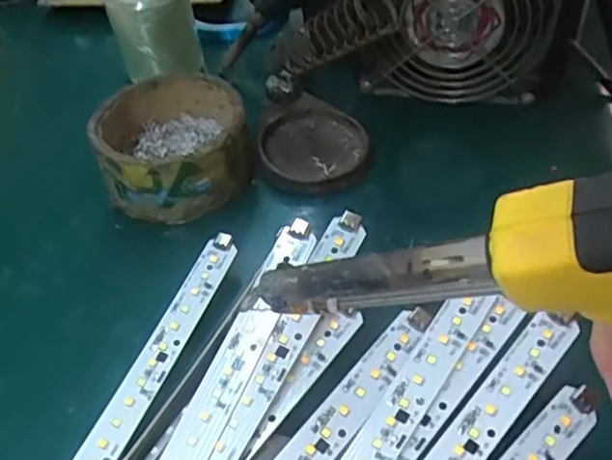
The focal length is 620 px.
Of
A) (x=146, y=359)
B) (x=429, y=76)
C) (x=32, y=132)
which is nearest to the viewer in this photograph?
(x=146, y=359)

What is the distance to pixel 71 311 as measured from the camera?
31.8 centimetres

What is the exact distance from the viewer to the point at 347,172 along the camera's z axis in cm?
36.2

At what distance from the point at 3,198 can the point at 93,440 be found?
0.185 m

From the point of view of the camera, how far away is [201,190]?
1.127 ft

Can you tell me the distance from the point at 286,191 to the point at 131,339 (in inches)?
4.73

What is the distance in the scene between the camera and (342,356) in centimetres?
26.3

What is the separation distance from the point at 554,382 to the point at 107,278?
225 mm

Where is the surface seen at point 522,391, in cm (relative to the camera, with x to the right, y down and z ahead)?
(8.5, 6.3, 24.3)

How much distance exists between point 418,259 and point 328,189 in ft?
0.569

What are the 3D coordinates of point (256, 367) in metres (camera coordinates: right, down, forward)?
(-0.020, 0.057, 0.255)

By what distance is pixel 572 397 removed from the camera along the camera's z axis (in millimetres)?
235

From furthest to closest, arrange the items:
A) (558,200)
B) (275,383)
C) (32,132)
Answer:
(32,132), (275,383), (558,200)

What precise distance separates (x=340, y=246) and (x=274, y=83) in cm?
15.3

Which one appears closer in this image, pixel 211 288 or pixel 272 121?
pixel 211 288

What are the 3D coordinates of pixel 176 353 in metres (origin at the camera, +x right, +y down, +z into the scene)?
(-0.060, 0.057, 0.286)

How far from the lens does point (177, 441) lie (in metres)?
0.242

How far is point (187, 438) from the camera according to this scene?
24.2 centimetres

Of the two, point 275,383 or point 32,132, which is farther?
point 32,132

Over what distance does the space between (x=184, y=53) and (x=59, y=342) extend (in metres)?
0.224

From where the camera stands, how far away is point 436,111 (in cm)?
40.8

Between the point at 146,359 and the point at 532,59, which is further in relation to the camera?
the point at 532,59

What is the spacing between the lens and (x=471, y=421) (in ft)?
0.786
